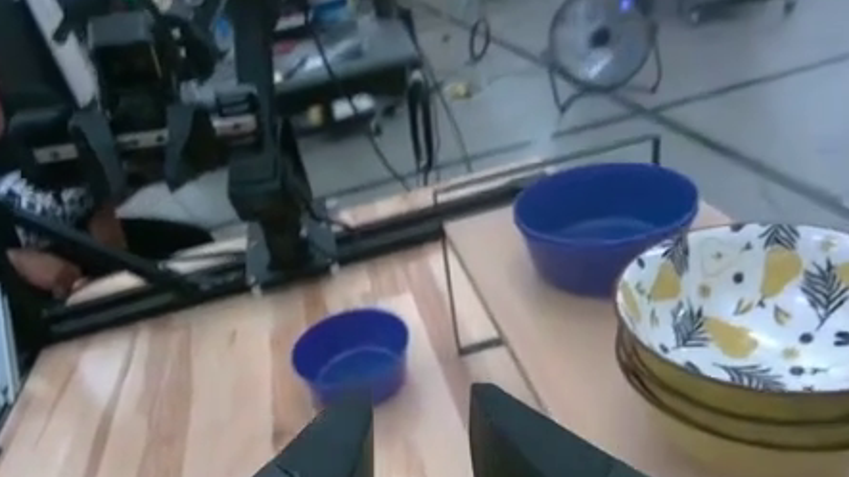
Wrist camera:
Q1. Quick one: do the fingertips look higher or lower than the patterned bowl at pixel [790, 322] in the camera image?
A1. lower

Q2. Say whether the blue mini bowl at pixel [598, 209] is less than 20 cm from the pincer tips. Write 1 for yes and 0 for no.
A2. 0

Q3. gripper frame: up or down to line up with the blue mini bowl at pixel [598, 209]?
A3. down

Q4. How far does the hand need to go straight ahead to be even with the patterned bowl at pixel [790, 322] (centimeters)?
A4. 18.2

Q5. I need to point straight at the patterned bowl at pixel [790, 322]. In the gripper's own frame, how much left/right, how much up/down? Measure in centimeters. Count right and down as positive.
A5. 20.0, 6.3

